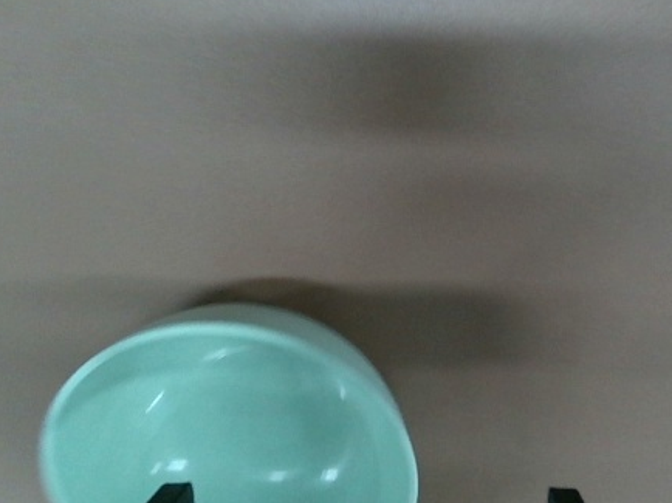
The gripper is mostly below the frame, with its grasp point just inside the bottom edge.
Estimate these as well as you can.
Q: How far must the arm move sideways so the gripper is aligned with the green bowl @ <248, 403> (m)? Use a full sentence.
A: To be in line with the green bowl @ <248, 403>, the fingertips should slide 0.063 m to the left.
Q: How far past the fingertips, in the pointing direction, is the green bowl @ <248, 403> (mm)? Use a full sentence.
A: The forward offset of the green bowl @ <248, 403> from the gripper's fingertips along the gripper's axis is 105 mm.
